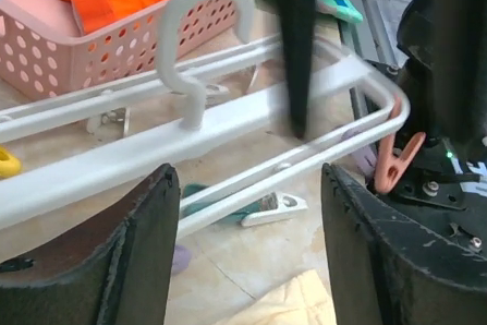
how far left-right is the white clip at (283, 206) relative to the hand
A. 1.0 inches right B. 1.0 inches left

A

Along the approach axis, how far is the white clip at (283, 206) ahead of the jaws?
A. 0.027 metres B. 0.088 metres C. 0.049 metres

B

